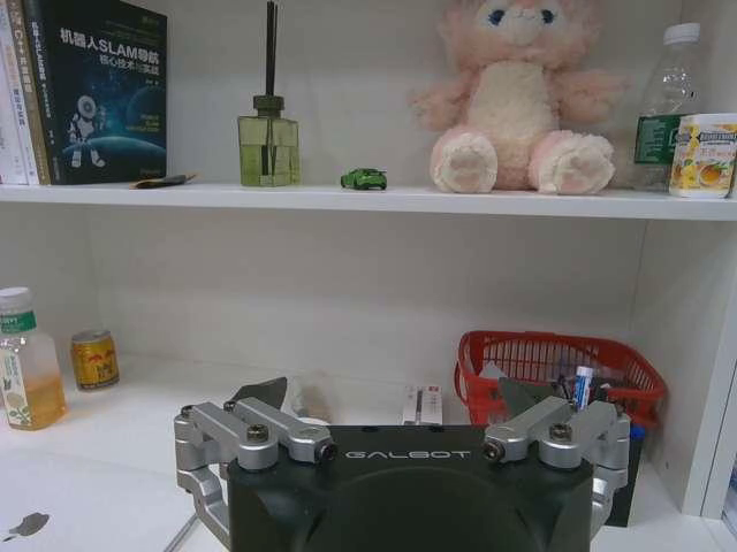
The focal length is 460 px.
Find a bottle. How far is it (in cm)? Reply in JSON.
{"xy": [29, 365], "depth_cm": 63.2}
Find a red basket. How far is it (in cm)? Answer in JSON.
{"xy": [531, 357], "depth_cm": 72.1}
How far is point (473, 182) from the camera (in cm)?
48.0
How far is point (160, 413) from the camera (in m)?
0.702
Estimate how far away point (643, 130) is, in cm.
52.7
